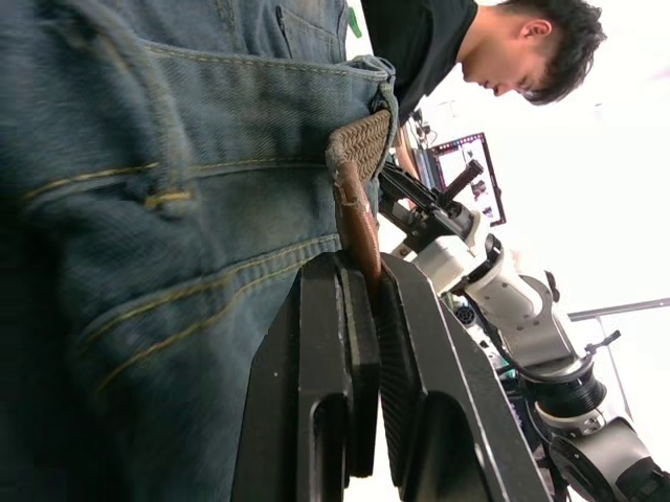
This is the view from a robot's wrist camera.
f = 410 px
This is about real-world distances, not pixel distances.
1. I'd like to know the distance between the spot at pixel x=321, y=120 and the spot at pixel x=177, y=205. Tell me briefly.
Just about 79 millimetres.
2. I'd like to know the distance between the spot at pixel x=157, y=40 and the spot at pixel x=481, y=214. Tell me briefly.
Just about 243 millimetres.
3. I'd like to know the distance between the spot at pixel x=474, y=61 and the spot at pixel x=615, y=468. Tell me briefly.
Just about 876 millimetres.
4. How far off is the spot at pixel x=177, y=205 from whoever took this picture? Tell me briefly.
It's 98 millimetres away.
